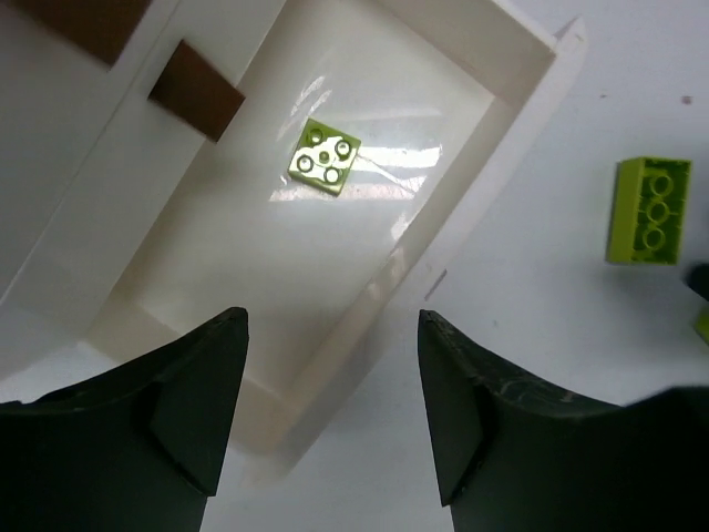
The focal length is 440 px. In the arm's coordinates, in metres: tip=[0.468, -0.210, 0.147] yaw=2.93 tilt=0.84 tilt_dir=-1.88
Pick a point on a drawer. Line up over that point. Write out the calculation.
Drawer: pixel (489, 188)
Where the gripper would land: (319, 287)
Gap right in the picture ~ 0.076 m
Gap up in the picture ~ 0.052 m
Picture right, in the arm's axes = (cos(yaw), sin(yaw)) = (cos(2.93), sin(2.93)) = (-0.978, 0.210)
Picture up, in the arm's axes = (-sin(yaw), cos(yaw)) = (-0.210, -0.978)
Move = gap right * picture right + gap up * picture up = 0.076 * (-0.978, 0.210) + 0.052 * (-0.210, -0.978) = (-0.085, -0.035) m
Target = tip + move = (0.468, -0.210) + (-0.085, -0.035) = (0.383, -0.245) m
Distance to move = sqrt((-0.085)**2 + (-0.035)**2) = 0.092 m
Lined up before the move (within 0.02 m)? 0.092 >= 0.02, so no
